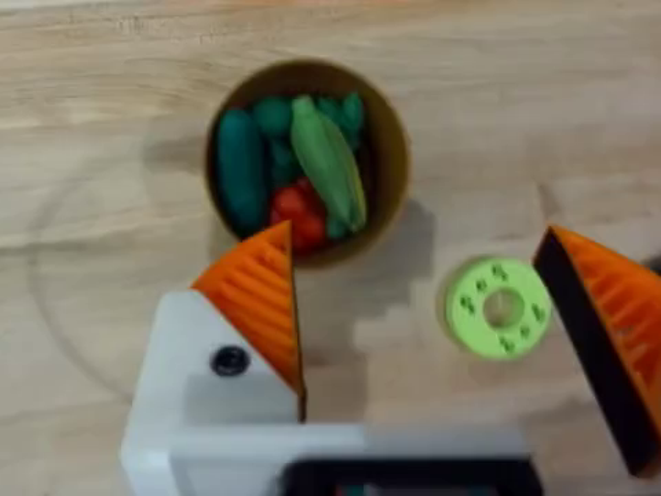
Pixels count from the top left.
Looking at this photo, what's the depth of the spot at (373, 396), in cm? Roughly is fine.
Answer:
Around 43 centimeters.
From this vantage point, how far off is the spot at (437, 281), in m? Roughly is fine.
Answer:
Maybe 0.46 meters.
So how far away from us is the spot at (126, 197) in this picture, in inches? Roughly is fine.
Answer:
Around 16 inches.
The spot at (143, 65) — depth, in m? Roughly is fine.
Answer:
0.44 meters.
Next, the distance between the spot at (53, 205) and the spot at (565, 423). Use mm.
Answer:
The distance is about 484 millimeters.
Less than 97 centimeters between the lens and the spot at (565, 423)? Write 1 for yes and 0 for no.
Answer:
1
